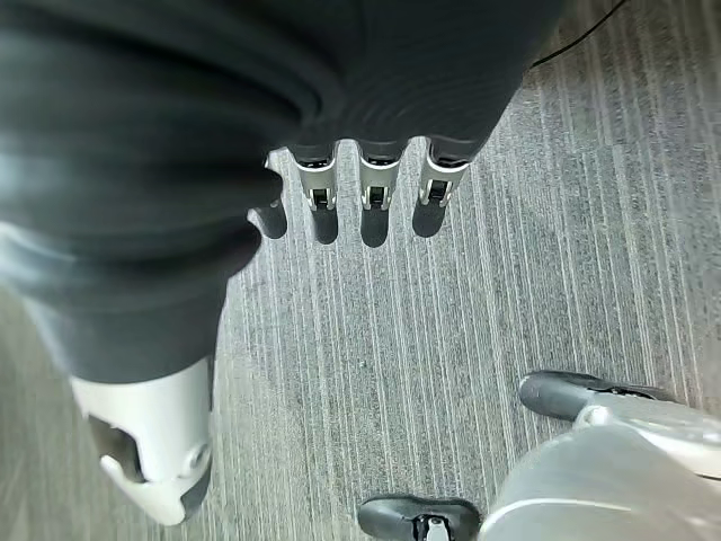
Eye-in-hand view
- the spot at pixel (x=644, y=365) distance from lens (m): 0.493
- estimated depth of the spot at pixel (x=309, y=166) (m): 0.131
- the spot at pixel (x=305, y=431) camera range (m): 0.662
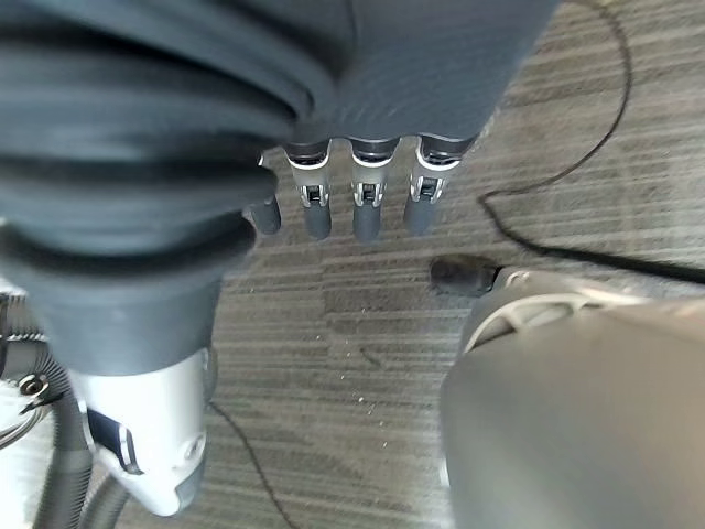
- the spot at pixel (x=537, y=456) distance from lens (m): 0.143
- estimated depth of the spot at pixel (x=689, y=309) (m): 0.162
- the spot at pixel (x=360, y=479) camera range (m): 0.663
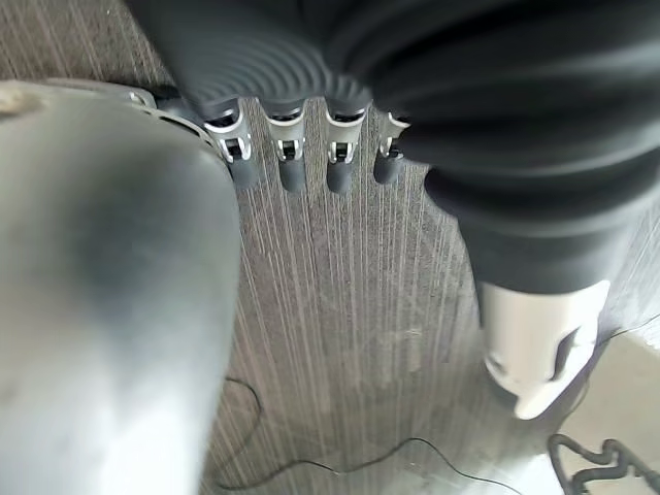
- the spot at pixel (x=364, y=258) distance from lens (m): 0.817
- estimated depth of the spot at pixel (x=320, y=208) (m): 0.710
- the spot at pixel (x=520, y=385) camera range (m): 0.079
